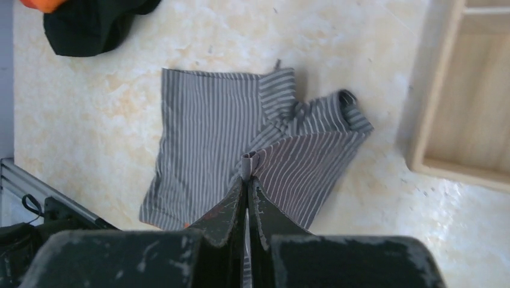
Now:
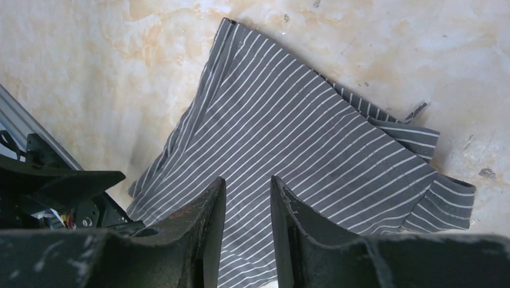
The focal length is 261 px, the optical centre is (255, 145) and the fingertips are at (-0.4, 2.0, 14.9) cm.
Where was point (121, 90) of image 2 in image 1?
[110, 139]
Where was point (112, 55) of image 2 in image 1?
[102, 117]
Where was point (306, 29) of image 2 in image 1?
[208, 65]
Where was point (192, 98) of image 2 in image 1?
[158, 127]
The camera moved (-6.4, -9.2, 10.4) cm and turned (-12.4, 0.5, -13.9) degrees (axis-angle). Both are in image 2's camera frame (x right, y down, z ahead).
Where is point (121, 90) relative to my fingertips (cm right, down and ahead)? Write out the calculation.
In image 1: (110, 139)
Lens distortion: small
Corrected for the turn = (110, 139) rotated by (12.4, -0.5, 13.9) degrees = (114, 44)
Shift in y = 44 - 90 = -46 px
Pixels from centre = 44 - 145 = -101 px
Depth = (focal length × move down - pixels from centre × move ahead) / shift = (261 × (-9.2) - (-101) × 10.4) / (-46) = (-2401.2 - (-1050.4)) / (-46) = -1350.8 / (-46) = 29.4 cm
Right of the camera ≈ -15.3 cm
Down from the camera ≈ -6.3 cm
From the fingertips = (right, down, depth) - fingertips = (-15.3, -6.3, 29.4) - (-0.4, 2.0, 14.9) = (-14.9, -8.3, 14.5) cm
If I closed now, would that point be between the fingertips? no
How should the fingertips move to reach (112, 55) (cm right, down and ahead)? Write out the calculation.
In image 1: (102, 117)
Lens distortion: small
Corrected for the turn = (102, 117) rotated by (12.4, -0.5, 13.9) degrees = (108, 18)
Shift in y = 18 - 55 = -37 px
Pixels from centre = 18 - 145 = -127 px
Depth = (focal length × move down - pixels from centre × move ahead) / shift = (261 × (-9.2) - (-127) × 10.4) / (-37) = (-2401.2 - (-1320.8)) / (-37) = -1080.4 / (-37) = 29.2 cm
Right of the camera ≈ -16.1 cm
Down from the camera ≈ -10.2 cm
From the fingertips = (right, down, depth) - fingertips = (-16.1, -10.2, 29.2) - (-0.4, 2.0, 14.9) = (-15.7, -12.2, 14.3) cm
If I closed now, would that point be between the fingertips? no
